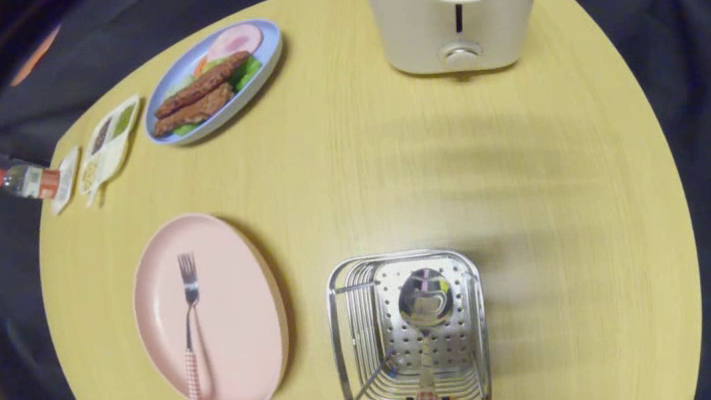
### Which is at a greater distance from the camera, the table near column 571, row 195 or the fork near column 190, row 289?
The fork is more distant.

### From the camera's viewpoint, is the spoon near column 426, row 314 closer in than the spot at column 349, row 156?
yes

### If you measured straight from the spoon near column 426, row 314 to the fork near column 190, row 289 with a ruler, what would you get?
Around 23.8 cm.

